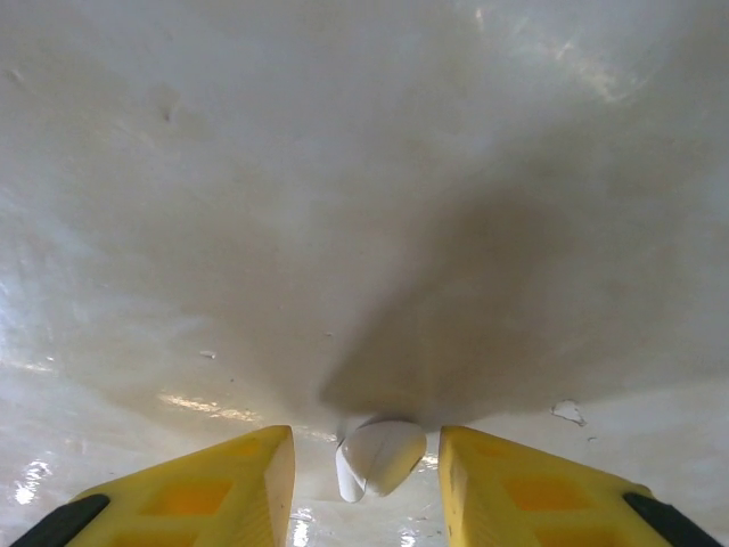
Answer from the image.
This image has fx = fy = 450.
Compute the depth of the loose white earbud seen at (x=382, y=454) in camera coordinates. 91 mm
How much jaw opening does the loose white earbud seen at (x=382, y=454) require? 20 mm
